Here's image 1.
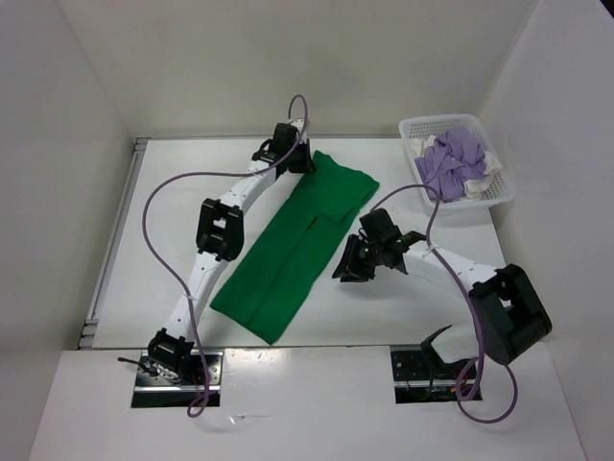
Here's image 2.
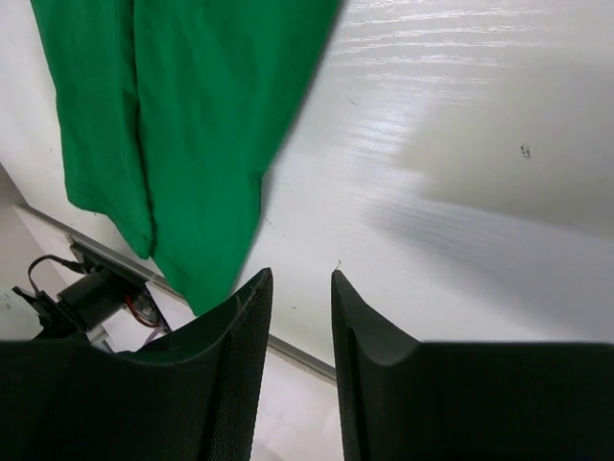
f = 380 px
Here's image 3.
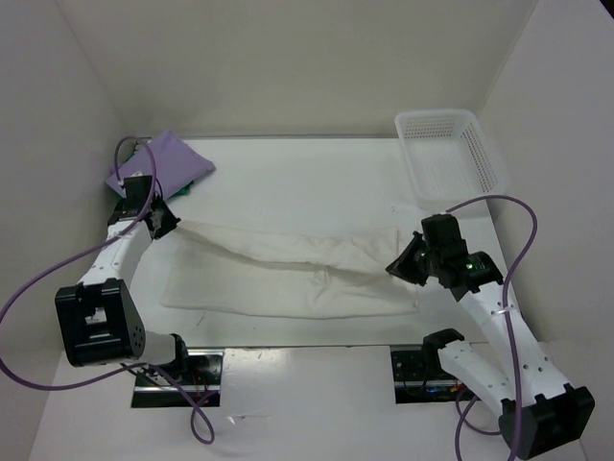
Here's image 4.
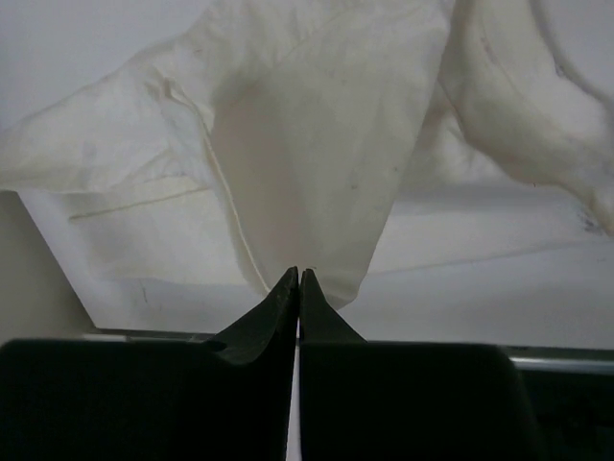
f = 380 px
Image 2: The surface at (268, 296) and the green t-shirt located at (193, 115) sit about 0.126m from each other.
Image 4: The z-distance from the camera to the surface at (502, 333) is 0.269m.
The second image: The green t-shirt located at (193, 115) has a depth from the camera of 0.209m.
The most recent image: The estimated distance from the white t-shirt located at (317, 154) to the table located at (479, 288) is 0.152m.
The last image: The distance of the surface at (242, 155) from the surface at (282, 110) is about 0.052m.
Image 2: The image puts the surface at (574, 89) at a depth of 0.108m.
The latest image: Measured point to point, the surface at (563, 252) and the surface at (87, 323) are 0.862m apart.
